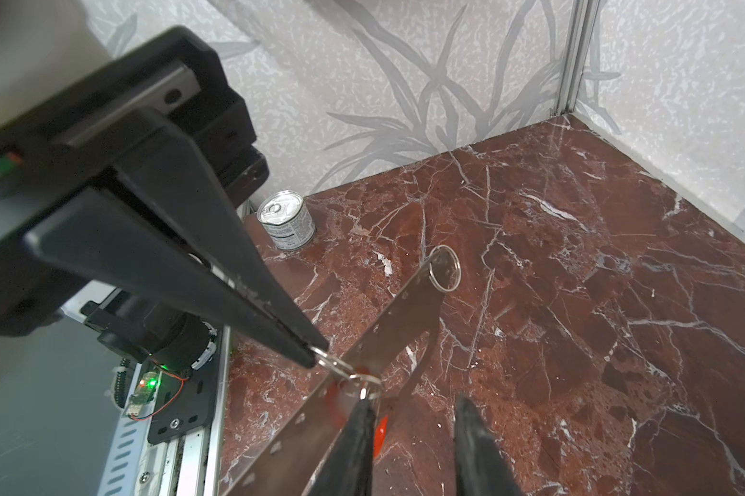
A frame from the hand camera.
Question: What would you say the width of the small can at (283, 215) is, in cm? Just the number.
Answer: 6.9

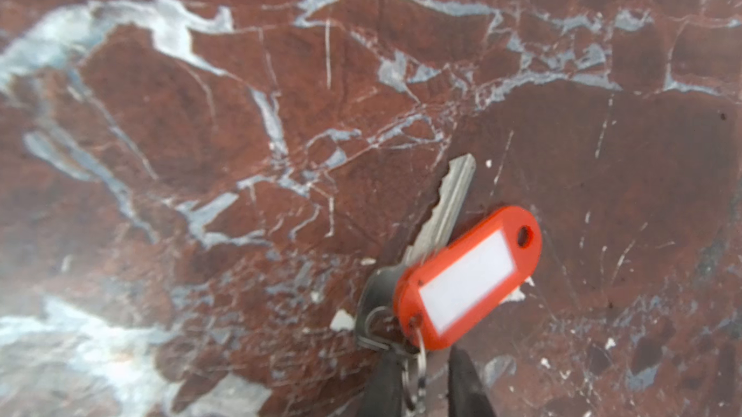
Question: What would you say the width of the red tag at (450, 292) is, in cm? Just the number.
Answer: 2.0

